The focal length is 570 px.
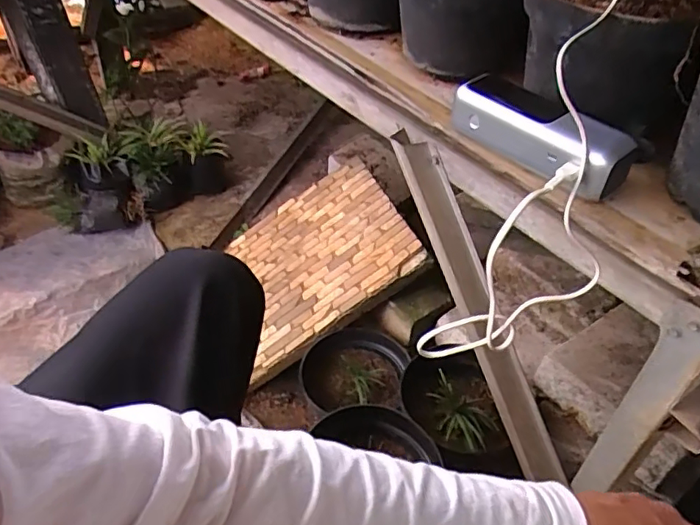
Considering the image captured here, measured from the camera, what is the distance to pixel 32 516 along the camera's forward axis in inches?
9.18

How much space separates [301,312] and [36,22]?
0.757 meters

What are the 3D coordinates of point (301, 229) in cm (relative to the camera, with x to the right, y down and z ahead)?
(-9.0, -6.3, 106.2)

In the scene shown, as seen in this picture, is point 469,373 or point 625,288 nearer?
point 625,288

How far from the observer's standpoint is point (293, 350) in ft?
3.122

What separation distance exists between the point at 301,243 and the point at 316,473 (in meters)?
0.751

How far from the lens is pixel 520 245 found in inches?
30.84

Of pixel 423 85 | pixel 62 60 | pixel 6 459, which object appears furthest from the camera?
pixel 62 60

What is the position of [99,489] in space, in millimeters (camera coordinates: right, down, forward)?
(-111, 101, 252)

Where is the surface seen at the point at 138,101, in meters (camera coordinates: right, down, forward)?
(-0.612, -0.465, 1.641)

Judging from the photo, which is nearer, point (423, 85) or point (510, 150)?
point (510, 150)

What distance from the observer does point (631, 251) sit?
16.85 inches

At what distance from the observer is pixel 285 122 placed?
1582 millimetres

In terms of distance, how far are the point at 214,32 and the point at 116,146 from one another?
785 millimetres

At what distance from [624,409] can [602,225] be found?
0.200 metres

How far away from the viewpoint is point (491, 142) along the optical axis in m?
0.510

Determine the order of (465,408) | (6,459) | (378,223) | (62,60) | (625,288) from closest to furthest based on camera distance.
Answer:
(6,459) → (625,288) → (465,408) → (378,223) → (62,60)

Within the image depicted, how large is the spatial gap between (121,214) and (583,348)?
90.5 cm

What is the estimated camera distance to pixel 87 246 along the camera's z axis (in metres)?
1.178

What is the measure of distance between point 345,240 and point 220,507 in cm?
73.4

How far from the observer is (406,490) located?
329 mm

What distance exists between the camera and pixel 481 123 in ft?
1.671
